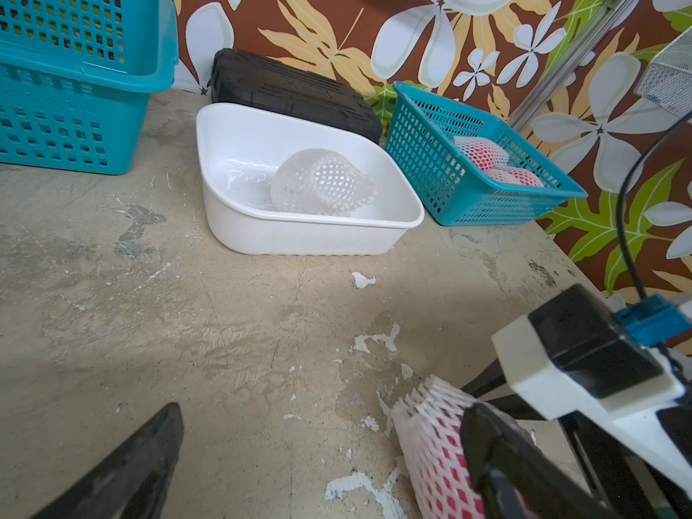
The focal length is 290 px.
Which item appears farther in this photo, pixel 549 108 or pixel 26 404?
pixel 549 108

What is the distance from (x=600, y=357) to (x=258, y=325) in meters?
0.209

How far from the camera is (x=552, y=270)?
564 mm

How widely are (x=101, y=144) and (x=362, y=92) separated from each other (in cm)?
45.7

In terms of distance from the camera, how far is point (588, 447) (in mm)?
162

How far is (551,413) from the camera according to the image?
0.135 m

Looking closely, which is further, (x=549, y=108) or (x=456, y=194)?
(x=549, y=108)

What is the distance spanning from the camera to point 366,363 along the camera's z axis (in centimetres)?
26.3

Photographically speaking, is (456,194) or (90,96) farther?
(456,194)

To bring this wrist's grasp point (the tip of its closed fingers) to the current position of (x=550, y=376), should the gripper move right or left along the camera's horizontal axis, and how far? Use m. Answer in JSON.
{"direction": "right", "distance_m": 0.090}

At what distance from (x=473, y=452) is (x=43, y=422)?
0.213m

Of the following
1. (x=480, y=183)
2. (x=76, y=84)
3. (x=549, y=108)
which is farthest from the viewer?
(x=549, y=108)

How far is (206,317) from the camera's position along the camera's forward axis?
0.728ft

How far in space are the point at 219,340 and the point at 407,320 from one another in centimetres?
19.1

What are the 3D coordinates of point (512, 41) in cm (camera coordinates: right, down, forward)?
(33.1, -41.0, 60.5)

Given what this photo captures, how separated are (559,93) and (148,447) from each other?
3.065 feet

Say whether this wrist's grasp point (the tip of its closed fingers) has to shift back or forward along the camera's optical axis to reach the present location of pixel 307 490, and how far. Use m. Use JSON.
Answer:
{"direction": "forward", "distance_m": 0.092}

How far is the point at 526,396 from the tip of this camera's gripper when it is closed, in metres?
0.094

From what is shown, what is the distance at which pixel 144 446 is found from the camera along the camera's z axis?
2.80 inches

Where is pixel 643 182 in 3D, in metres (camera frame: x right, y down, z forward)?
(0.564, -0.138, 0.598)

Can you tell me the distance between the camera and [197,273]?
24.1 centimetres

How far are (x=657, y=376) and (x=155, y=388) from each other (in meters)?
0.253

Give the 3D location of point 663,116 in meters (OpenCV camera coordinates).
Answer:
(0.577, -0.246, 0.574)

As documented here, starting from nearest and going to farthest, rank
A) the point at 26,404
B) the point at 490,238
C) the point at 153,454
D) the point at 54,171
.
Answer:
the point at 153,454, the point at 26,404, the point at 54,171, the point at 490,238

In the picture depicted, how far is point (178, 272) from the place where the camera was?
0.233 meters

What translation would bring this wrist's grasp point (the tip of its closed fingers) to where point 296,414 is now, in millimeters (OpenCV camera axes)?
(-29, 56, 115)

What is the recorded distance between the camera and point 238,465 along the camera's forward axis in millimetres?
177
